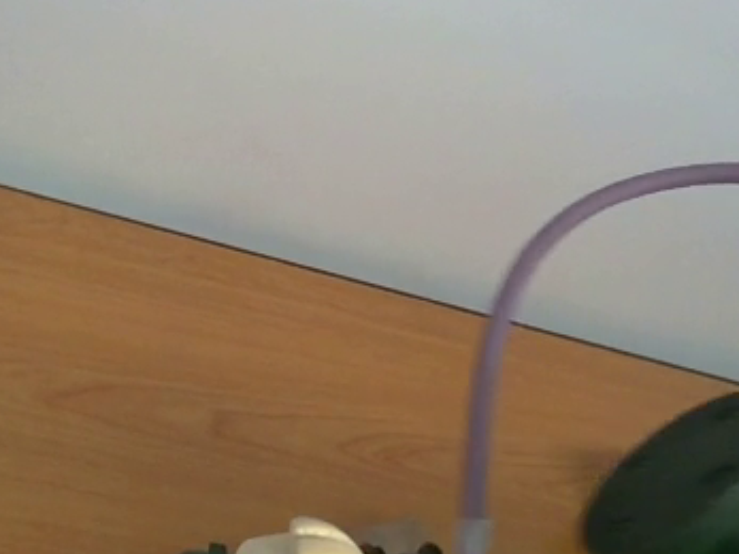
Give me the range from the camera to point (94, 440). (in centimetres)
48.2 centimetres

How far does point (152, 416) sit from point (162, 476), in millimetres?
47 millimetres

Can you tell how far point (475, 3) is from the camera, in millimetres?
623 millimetres

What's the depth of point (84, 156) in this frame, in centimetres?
64.6 centimetres

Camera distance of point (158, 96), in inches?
24.7 inches

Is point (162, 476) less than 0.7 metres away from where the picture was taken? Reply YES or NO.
YES

